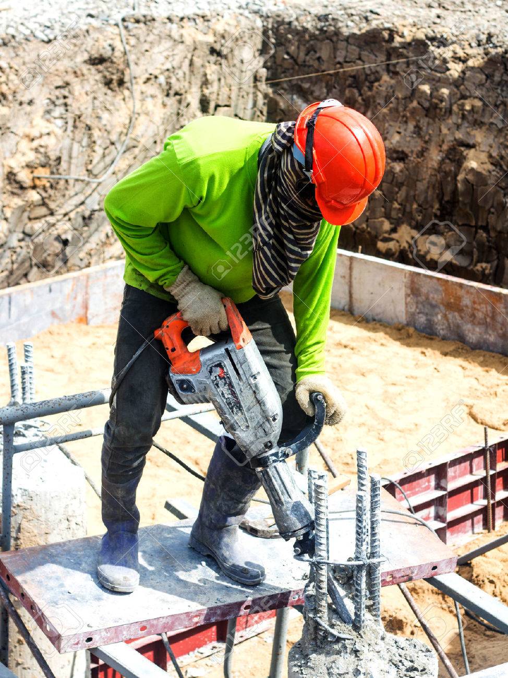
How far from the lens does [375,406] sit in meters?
6.62

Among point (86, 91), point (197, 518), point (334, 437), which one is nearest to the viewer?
point (197, 518)

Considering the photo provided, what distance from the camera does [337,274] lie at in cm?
834

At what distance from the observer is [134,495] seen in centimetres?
295

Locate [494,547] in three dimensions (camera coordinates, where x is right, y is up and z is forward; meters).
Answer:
(1.35, -1.18, 4.46)

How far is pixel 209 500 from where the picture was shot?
304 centimetres

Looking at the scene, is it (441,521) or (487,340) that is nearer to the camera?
(441,521)

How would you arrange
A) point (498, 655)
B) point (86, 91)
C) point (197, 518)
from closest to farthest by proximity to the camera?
point (197, 518), point (498, 655), point (86, 91)

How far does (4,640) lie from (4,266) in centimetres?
586

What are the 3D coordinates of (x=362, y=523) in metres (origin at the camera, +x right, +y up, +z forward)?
(0.35, -0.60, 2.56)

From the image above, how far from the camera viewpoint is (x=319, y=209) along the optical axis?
2.46 m

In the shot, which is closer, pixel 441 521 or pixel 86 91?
pixel 441 521

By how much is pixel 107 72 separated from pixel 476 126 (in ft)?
13.9

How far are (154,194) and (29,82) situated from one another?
656 centimetres

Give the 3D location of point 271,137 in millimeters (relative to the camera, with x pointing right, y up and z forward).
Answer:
(55, 629, 2479)

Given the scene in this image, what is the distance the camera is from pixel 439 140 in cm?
927

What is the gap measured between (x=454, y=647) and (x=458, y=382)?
2866 millimetres

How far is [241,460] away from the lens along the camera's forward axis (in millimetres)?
2953

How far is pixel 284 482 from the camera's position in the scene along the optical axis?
8.97 feet

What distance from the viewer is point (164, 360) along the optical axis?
9.11ft

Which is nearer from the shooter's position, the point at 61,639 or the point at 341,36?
the point at 61,639

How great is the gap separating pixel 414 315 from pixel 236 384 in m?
5.47

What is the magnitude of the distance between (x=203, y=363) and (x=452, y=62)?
25.0ft
